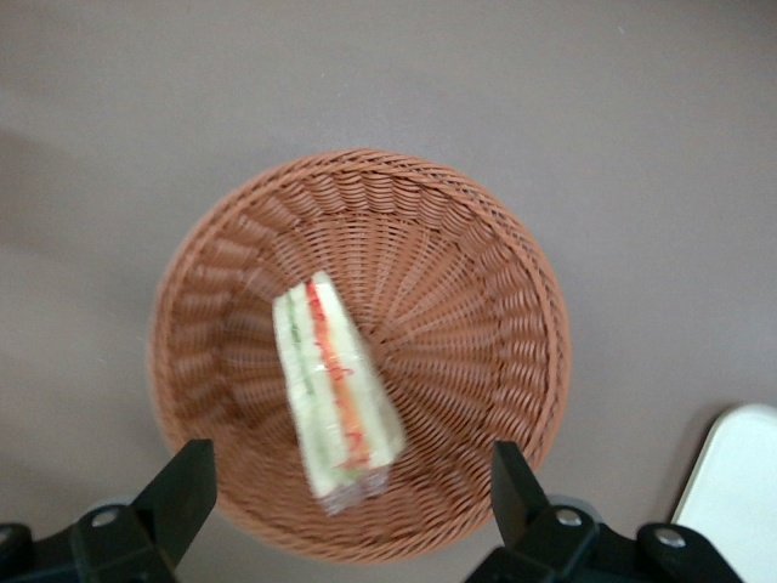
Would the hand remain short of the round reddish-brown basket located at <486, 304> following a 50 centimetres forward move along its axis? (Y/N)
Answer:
N
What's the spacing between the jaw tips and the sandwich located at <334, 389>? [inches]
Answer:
approx. 4.9 inches
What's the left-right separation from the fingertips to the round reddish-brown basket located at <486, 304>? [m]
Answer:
right 0.087 metres
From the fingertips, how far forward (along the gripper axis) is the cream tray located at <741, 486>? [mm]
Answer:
approx. 212 millimetres
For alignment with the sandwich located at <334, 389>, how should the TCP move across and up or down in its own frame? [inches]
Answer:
left 0.9 inches; down 0.9 inches
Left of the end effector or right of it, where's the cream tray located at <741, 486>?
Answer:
right
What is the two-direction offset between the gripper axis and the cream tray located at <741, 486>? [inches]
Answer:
right 12.2 inches; down 5.7 inches
